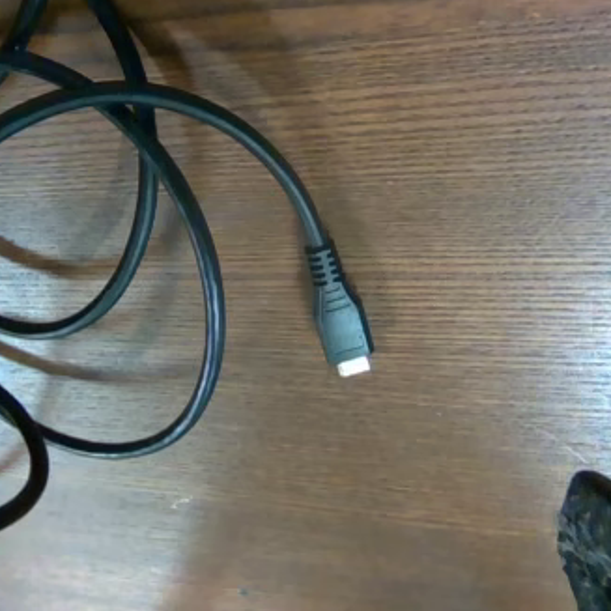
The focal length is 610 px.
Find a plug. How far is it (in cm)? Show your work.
Location: (337, 324)
Endpoints: (314, 318), (360, 304)
Size in pixels = √((360 - 314)² + (318 - 304)²) = 48 px
Real size ≈ 1.4 cm
Distance from the camera = focal length × real size / size in pixels = 610 × 1.4 / 48 = 17.8 cm
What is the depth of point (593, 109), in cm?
14.8
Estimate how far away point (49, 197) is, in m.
0.198
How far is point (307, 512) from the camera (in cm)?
24.3
